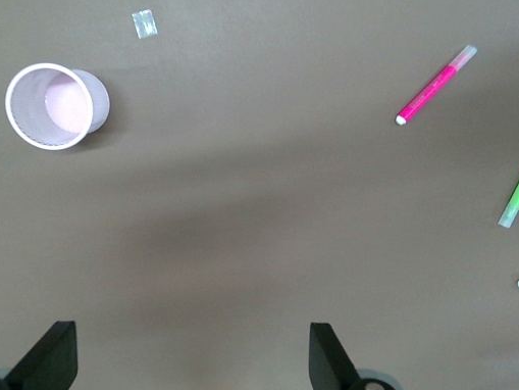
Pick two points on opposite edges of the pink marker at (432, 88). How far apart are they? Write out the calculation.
Physical span ≈ 13.8 cm
Edges: (397, 123), (474, 47)
Span in the image = √((474 − 397)² + (123 − 47)²) = 108 px
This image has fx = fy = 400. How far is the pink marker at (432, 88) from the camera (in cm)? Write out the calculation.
Depth = focal length × physical span / span in the image = 400 × 13.8 / 108 = 51.1 cm
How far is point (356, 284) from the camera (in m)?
0.59
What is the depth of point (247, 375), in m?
0.62
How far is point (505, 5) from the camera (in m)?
0.51
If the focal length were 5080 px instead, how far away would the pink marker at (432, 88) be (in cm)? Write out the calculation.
Depth = focal length × physical span / span in the image = 5080 × 13.8 / 108 = 649.1 cm
